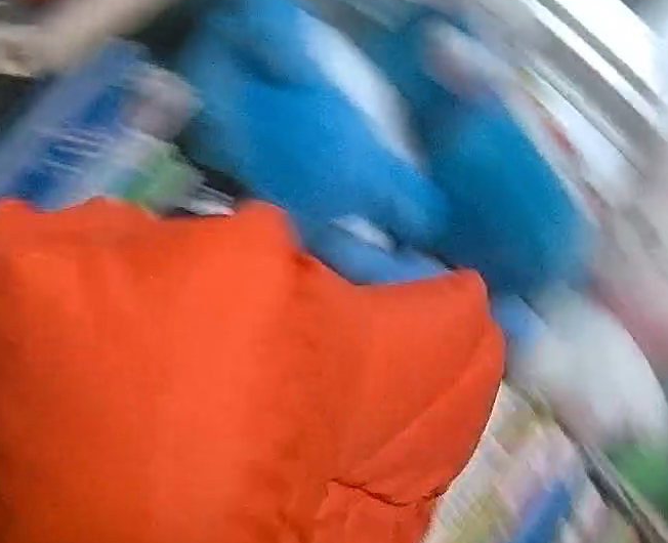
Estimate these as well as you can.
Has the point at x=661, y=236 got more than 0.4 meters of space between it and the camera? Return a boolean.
true
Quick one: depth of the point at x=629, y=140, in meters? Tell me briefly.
In camera coordinates, the point at x=629, y=140 has a depth of 0.643 meters.
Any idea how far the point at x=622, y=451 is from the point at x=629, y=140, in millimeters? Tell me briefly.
The point at x=622, y=451 and the point at x=629, y=140 are 269 millimeters apart.
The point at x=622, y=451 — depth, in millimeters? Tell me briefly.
In camera coordinates, the point at x=622, y=451 has a depth of 532 millimeters.
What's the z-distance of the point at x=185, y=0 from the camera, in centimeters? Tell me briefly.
The distance between the lens and the point at x=185, y=0 is 46.8 centimeters.
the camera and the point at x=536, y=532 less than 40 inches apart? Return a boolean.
true
